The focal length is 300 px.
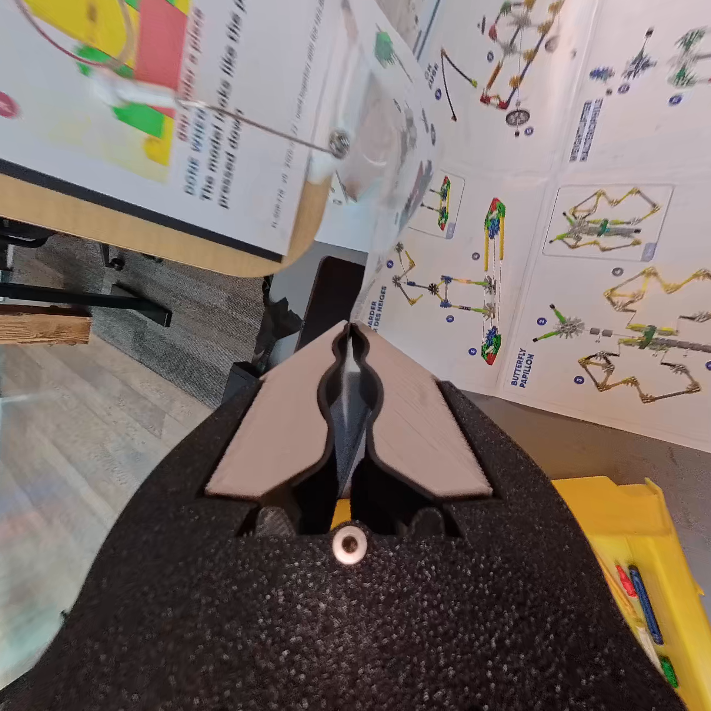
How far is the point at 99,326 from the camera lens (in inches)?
74.15

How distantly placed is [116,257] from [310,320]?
1.966 m

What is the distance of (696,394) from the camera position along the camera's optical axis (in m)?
0.218

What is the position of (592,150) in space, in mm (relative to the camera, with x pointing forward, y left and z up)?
(235, -187, 161)

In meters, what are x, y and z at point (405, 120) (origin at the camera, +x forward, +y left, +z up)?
(0.198, -0.033, 0.156)

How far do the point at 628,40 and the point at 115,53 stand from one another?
336 millimetres

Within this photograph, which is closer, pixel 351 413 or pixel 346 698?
pixel 346 698

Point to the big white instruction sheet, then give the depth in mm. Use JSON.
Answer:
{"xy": [558, 269], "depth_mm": 249}

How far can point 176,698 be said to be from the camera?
37mm

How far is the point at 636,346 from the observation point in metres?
0.231

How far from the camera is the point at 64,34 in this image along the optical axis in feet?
0.342

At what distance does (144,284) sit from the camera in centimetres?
165.6

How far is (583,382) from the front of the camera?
247mm

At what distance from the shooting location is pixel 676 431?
0.224 metres

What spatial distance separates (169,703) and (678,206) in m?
0.348

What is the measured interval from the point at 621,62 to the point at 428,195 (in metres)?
0.164

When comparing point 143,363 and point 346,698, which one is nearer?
point 346,698

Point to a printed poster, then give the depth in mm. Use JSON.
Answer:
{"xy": [154, 134], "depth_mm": 125}

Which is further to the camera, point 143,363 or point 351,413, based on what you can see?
point 143,363
